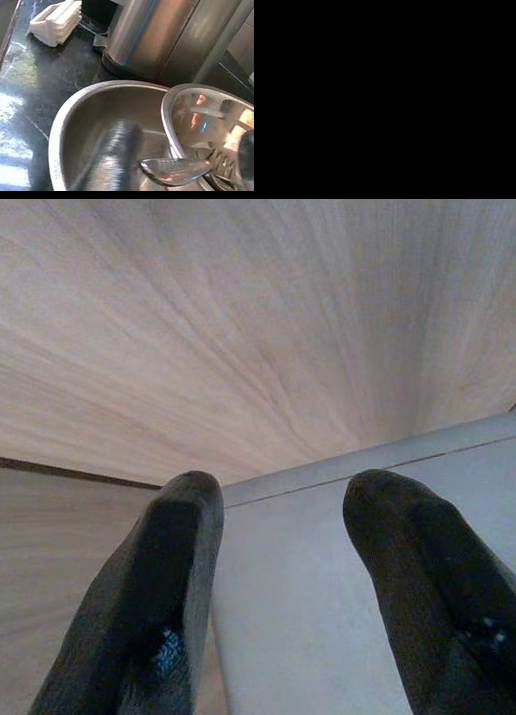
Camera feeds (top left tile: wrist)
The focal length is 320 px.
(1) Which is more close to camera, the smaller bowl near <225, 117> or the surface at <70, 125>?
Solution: That would be the surface at <70, 125>.
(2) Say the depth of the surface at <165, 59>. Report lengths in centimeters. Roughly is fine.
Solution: The camera is 31 cm from the surface at <165, 59>.
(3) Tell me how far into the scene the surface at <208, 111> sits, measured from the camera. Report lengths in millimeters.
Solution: It's 237 mm away.
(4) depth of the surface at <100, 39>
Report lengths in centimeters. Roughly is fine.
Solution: 35 cm from the camera.
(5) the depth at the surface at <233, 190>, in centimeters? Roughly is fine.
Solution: Somewhere near 21 cm.
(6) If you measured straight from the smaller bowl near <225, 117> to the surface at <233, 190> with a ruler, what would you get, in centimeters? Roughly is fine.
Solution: approx 6 cm
